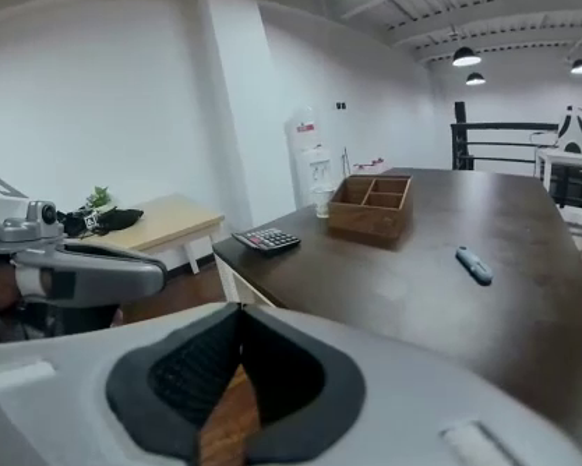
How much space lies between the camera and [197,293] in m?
1.60

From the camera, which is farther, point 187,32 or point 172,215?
point 187,32

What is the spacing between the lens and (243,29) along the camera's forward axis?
1.32 meters

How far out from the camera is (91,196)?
1.08 metres

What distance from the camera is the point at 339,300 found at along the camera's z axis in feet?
1.16

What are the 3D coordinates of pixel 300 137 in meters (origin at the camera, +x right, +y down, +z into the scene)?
(0.129, -0.979, 2.076)

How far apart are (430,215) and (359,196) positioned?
216 millimetres

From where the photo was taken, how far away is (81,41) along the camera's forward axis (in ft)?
2.29

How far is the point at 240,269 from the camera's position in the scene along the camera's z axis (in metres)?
0.47

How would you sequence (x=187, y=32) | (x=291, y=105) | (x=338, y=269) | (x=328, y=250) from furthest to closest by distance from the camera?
(x=291, y=105) > (x=187, y=32) > (x=328, y=250) > (x=338, y=269)

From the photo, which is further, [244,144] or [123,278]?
[244,144]

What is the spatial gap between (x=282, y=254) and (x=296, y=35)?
9.144 feet

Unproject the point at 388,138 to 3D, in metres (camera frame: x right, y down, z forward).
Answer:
(1.793, -1.596, 3.510)

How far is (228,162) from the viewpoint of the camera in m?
1.82

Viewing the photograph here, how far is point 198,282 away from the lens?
172.2 cm

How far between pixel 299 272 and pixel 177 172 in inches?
62.14

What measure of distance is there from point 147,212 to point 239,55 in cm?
150.8

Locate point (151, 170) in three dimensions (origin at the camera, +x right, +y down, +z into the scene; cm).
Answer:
(-111.1, -48.9, 140.5)

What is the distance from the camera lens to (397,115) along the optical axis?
11.855 ft

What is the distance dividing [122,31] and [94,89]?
0.58 m

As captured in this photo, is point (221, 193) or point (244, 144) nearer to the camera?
point (244, 144)

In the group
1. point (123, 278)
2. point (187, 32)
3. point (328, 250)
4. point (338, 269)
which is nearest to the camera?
point (123, 278)

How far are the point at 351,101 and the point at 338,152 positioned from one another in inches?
33.18
